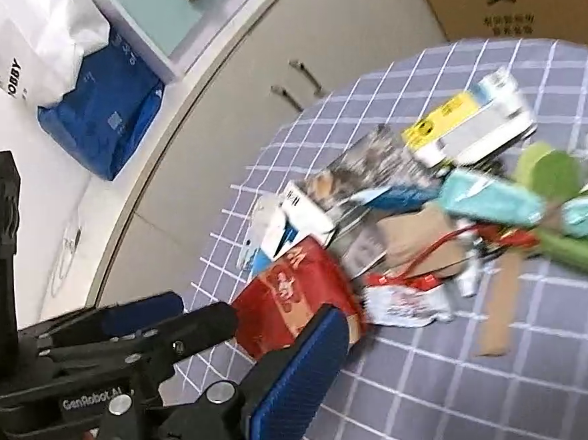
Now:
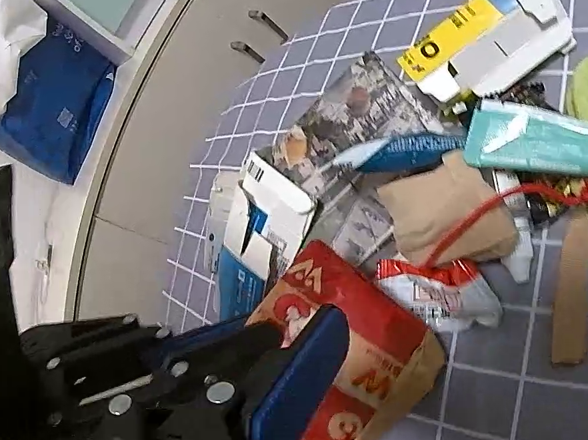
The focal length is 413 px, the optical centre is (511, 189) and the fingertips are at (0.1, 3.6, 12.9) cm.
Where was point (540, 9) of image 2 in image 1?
[507, 105]
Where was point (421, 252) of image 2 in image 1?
[400, 268]
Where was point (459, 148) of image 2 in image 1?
[435, 199]
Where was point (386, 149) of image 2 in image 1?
[387, 194]
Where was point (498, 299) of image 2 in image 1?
[450, 307]
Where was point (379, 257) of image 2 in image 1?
[373, 271]
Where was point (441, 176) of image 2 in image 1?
[422, 216]
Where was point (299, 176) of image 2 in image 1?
[325, 206]
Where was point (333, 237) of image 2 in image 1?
[344, 253]
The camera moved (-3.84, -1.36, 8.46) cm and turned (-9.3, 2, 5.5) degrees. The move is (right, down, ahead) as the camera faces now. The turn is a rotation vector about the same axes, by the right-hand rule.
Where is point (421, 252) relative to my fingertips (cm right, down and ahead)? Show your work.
In image 1: (400, 268)
Lens distortion: too large to triangulate
Depth by eye ≈ 18.9 cm
Right of the camera ≈ -4.3 cm
Down from the camera ≈ 3.0 cm
Offset = (right, down, depth) - fingertips = (-4.3, 3.0, 18.9) - (0.1, 3.6, 12.9) = (-4.4, -0.6, 6.0) cm
Would the fingertips close on that exact spot? no
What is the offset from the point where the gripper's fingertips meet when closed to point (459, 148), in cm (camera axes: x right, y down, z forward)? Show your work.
In image 1: (435, 199)
Lens distortion: small
With the camera's turn undone = (435, 199) rotated by (9.3, -2, -5.5) degrees = (417, 140)
Parallax in x = 417 - 459 = -42 px
Pixels from centre = 417 - 511 = -94 px
Depth = (focal length * move right - pixels from centre * move ahead) / parallax = (413 * (-3.84) - (-94) * 8.46) / (-42) = (-1585.92 - (-795.24)) / (-42) = -790.68 / (-42) = 18.8 cm
Right of the camera = (x - centre x) * depth / focal length = (459 - 511) * 18.8 / 413 = -2.4 cm
Down from the camera = (y - centre y) * depth / focal length = (148 - 189) * 18.8 / 413 = -1.9 cm
Offset = (right, down, depth) - fingertips = (-2.4, -1.9, 18.8) - (0.1, 3.6, 12.9) = (-2.5, -5.5, 5.9) cm
Would the fingertips close on that exact spot? no
